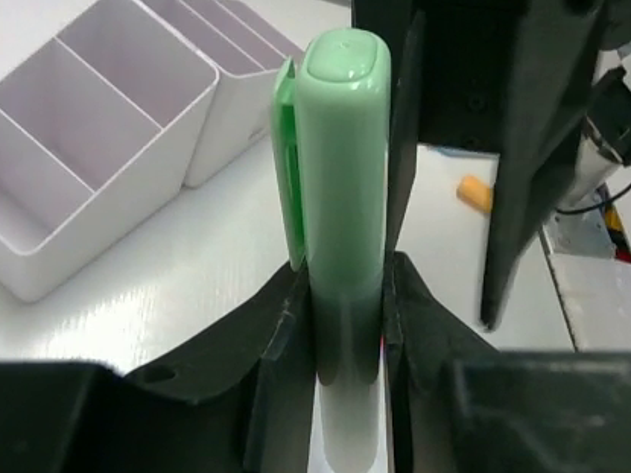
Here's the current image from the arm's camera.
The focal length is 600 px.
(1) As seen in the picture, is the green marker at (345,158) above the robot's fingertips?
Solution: yes
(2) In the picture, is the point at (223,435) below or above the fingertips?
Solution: below
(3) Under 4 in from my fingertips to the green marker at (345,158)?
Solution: yes
